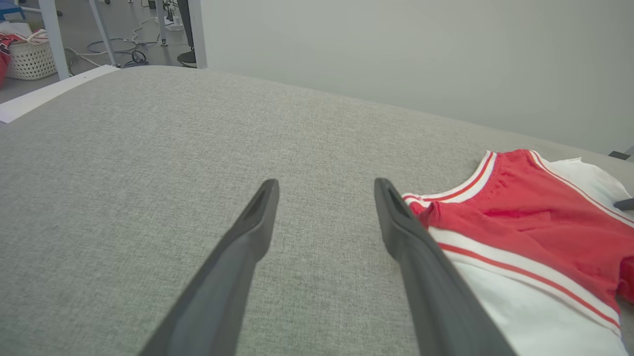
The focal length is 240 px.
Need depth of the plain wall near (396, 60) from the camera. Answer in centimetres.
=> 55.1 centimetres
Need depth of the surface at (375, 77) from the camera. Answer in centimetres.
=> 58.6 centimetres
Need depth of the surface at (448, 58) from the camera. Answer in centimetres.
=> 53.3 centimetres
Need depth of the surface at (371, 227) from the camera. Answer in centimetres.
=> 18.9 centimetres
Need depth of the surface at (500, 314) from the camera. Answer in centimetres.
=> 14.4 centimetres
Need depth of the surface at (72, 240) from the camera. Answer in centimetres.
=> 14.8 centimetres
